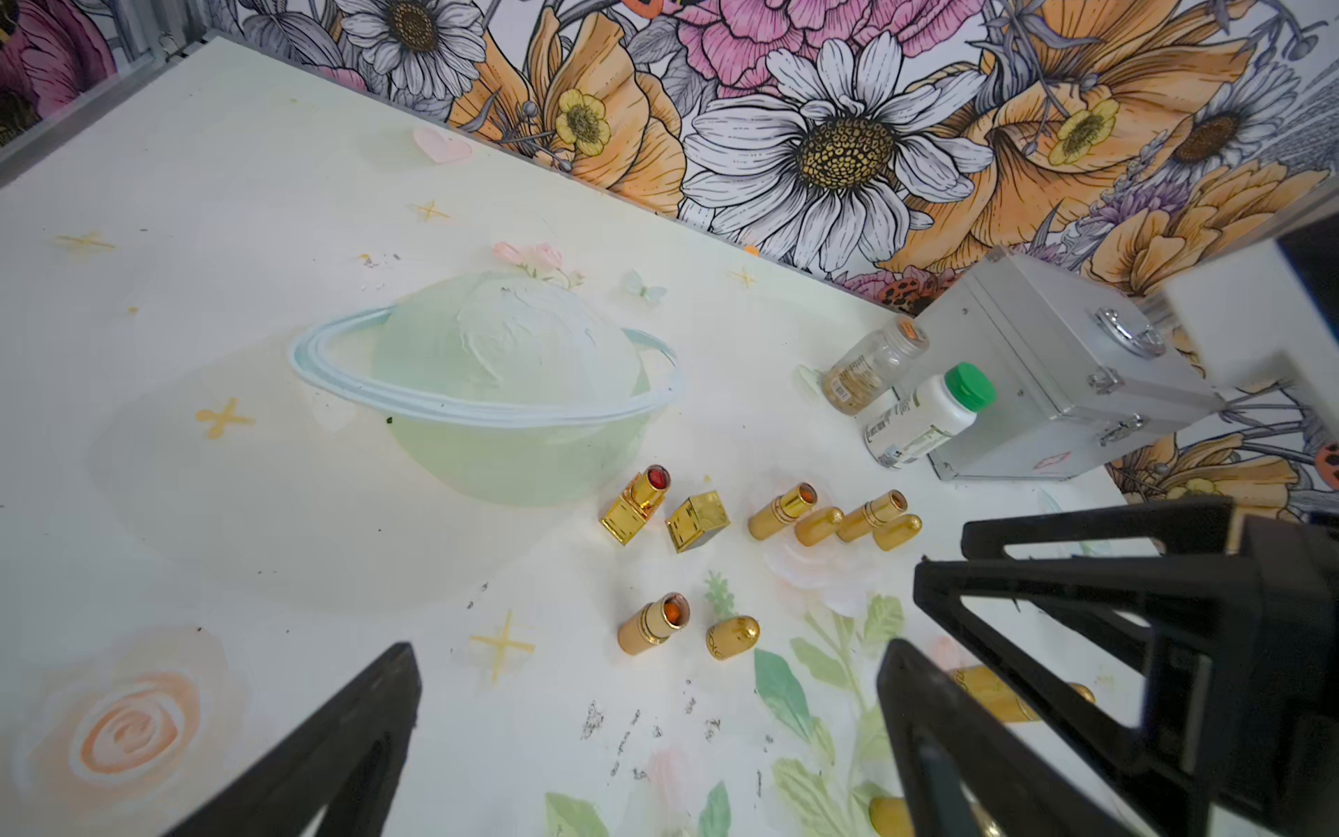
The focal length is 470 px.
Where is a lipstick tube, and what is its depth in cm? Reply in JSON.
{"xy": [886, 507], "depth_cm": 35.3}
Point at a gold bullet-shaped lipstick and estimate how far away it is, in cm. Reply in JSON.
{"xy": [797, 501], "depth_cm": 31.7}
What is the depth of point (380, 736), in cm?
8.0
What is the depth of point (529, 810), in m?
0.217
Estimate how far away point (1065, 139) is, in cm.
51.6
